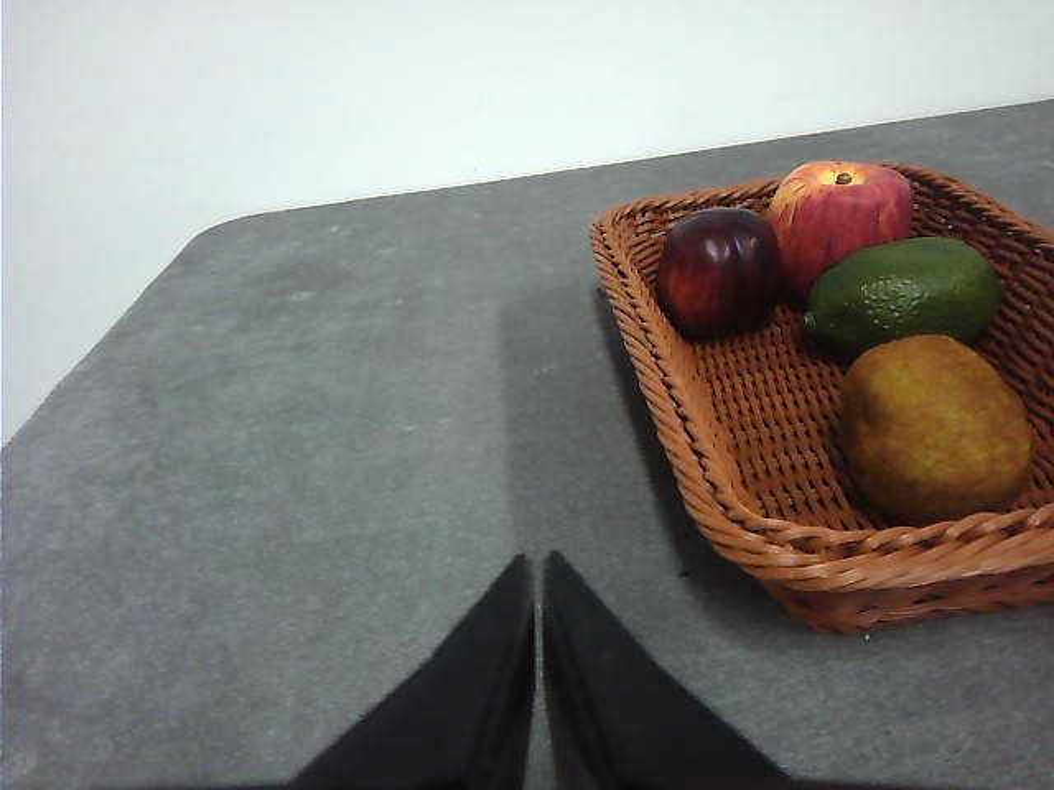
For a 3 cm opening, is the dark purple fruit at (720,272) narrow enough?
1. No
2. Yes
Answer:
1.
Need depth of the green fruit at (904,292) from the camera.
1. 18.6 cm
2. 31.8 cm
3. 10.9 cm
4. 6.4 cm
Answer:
2.
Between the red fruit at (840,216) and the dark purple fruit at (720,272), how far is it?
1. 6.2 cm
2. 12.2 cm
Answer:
1.
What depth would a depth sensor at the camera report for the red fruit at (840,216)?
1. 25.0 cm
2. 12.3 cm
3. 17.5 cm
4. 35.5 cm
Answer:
4.
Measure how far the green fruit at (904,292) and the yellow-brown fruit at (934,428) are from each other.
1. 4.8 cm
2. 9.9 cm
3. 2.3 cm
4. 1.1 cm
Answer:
2.
